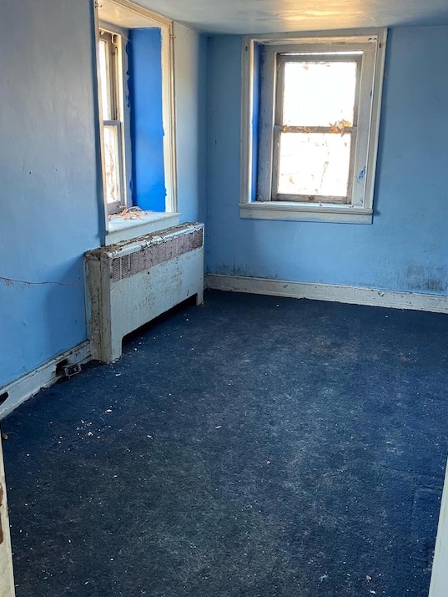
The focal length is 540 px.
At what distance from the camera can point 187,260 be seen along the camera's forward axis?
14.4 feet

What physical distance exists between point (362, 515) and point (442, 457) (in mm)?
616

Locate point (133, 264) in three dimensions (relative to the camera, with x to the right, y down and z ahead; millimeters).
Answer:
(-597, -227, 3600)

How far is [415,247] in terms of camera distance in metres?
4.52

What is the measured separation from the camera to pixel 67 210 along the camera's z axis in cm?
319

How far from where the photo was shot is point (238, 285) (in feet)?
16.8

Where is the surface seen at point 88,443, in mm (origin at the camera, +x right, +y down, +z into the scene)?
(-639, 687, 2562)

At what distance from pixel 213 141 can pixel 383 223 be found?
5.53ft

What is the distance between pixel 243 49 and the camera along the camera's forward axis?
4.59 m

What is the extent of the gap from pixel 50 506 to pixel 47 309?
1270 millimetres

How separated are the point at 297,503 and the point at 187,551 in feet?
1.65

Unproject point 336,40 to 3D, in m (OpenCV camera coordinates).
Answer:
(0.92, -2.10, 4.39)

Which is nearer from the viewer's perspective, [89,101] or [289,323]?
[89,101]

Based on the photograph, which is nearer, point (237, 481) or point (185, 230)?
point (237, 481)

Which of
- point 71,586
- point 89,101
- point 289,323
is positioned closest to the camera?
point 71,586

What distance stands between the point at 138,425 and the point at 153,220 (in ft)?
5.97

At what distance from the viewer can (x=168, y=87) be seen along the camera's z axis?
4.16m

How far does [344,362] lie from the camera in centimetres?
351

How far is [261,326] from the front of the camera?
421 cm

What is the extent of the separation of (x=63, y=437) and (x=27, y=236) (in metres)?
1.07

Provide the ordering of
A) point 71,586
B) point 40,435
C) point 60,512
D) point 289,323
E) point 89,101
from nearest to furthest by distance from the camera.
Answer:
point 71,586, point 60,512, point 40,435, point 89,101, point 289,323

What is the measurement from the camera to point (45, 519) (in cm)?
205

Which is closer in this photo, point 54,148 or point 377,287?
point 54,148
